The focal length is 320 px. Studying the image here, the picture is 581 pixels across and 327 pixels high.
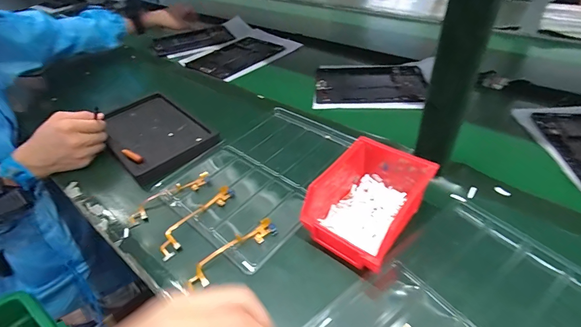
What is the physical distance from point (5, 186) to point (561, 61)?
1.364 m

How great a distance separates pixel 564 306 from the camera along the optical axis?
12.28 inches

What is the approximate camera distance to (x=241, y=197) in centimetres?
46.0

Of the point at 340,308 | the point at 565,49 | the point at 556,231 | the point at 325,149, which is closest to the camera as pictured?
the point at 340,308

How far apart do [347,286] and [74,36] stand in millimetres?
997

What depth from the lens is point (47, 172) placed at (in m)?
0.552

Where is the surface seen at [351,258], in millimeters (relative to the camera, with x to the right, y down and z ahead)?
(68, 106, 353)

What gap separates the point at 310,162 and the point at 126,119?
0.406 meters

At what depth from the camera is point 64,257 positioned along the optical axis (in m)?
0.680

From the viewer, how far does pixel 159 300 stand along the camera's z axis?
0.705 feet

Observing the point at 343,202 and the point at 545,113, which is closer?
the point at 343,202

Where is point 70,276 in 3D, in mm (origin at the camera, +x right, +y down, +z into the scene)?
(-485, 249, 699)

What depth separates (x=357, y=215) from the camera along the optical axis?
0.403 meters

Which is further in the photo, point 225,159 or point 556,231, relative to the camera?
point 225,159

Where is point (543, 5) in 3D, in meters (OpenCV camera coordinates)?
(0.685, -0.426, 0.859)

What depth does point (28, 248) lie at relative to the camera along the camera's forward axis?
65.6 centimetres

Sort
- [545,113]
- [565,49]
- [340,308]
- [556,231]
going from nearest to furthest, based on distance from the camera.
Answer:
[340,308]
[556,231]
[545,113]
[565,49]

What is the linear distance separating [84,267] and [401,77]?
844mm

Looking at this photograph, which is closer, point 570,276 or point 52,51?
point 570,276

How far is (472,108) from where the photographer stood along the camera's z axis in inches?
27.85

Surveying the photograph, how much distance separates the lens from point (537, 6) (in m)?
0.863

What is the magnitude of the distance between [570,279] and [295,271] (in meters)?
0.288

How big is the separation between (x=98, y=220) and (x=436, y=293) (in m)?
0.451
